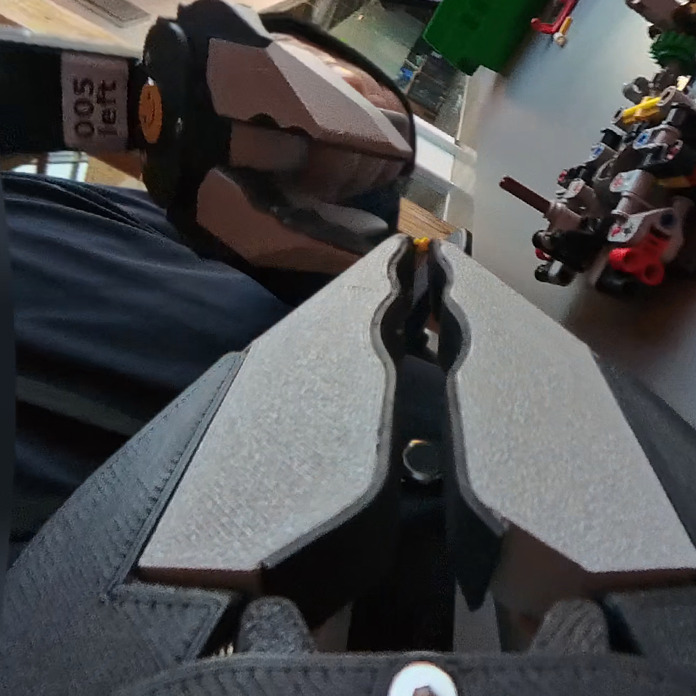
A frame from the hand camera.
what depth is the surface at (449, 607) at
Use inches. Roughly is fine. Leave out the unit.
Answer:
11
What distance separates the surface at (605, 46) from the camera (inches)? Roughly is fine. Leave out the unit.
Answer:
13
Is the surface at (370, 458) farther from the camera than the surface at (300, 157)? Write 1 for yes and 0 for no.
Answer:
0
how far is it the surface at (292, 35) to the surface at (370, 458)
Use inches. Roughly is fine. Leave out the unit.
Answer:
9
Depth comparison between the surface at (292, 35) and the surface at (101, 281): which is farther?
Answer:
surface at (101, 281)
